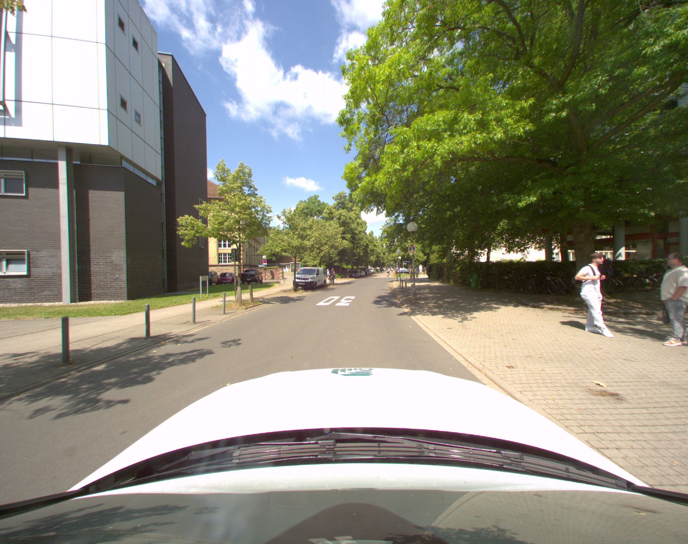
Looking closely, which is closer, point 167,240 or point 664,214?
point 664,214

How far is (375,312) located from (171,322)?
21.4 ft

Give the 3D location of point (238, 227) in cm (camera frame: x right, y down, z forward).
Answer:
(-507, -194, 1183)

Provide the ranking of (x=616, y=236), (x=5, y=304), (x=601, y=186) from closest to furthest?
(x=601, y=186), (x=5, y=304), (x=616, y=236)

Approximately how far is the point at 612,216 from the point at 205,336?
13.4 metres

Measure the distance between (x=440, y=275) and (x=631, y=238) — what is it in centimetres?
1644

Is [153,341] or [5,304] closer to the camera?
[153,341]

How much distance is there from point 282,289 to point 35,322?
46.6ft

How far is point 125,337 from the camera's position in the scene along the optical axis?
6.08 meters

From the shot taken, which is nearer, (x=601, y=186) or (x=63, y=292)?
(x=601, y=186)

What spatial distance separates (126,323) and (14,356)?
9.69ft

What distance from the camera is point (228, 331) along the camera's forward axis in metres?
6.73

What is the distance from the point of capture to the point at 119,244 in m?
13.5

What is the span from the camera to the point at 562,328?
5.96 m

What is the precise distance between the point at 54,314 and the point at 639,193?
19.5 meters

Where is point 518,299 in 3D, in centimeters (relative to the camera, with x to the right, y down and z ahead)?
(703, 120, 1068)

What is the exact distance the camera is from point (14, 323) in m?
7.71

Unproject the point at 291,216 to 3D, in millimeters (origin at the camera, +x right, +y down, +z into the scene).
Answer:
(-4241, -3975, 19152)

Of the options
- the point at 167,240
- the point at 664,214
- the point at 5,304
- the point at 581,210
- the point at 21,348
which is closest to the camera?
the point at 21,348

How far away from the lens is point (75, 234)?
12.9 m

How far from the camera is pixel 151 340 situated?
19.2 ft

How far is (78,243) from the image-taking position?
13.1 metres

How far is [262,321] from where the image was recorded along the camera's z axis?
314 inches
